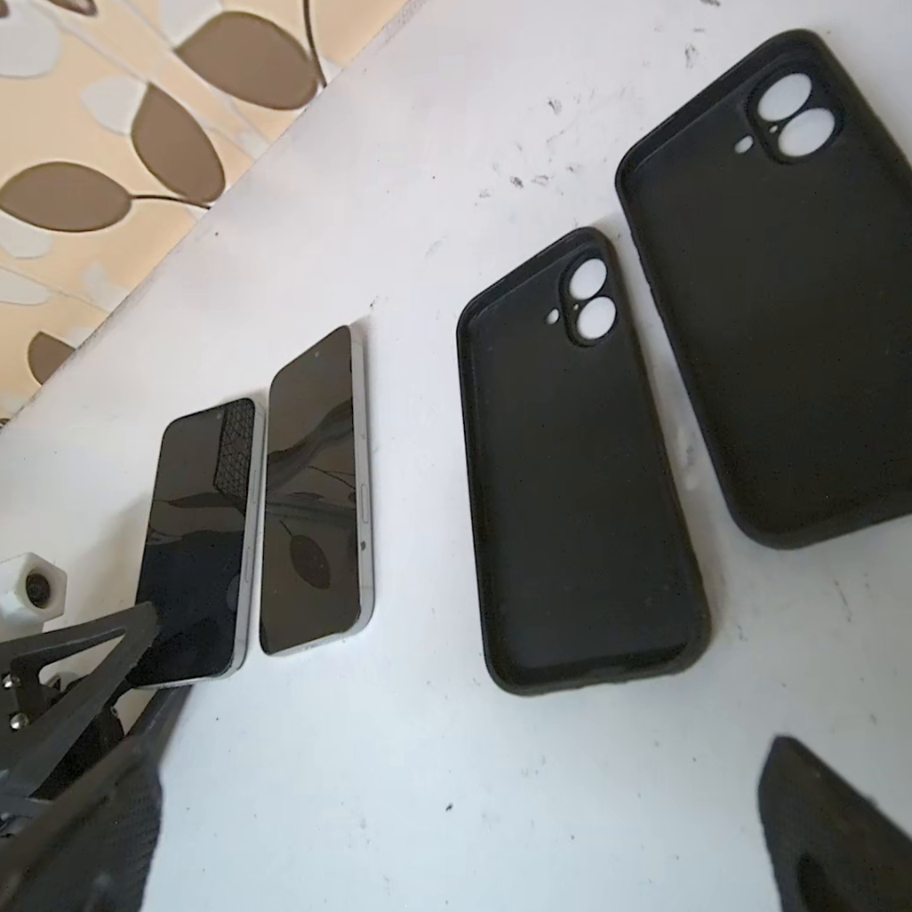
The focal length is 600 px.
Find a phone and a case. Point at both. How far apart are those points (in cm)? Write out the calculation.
Phone: pixel (316, 539), depth ≈ 27.6 cm
Case: pixel (583, 553), depth ≈ 19.4 cm
Difference in the image plane ≈ 10.6 cm
Depth difference = 27.6 − 19.4 = 8.2 cm
Distance = √(difference in the image plane² + depth difference²) = √(10.6² + 8.2²) = 13.4 cm
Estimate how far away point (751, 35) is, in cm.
22.1
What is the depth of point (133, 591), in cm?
39.2
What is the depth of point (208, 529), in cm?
33.7
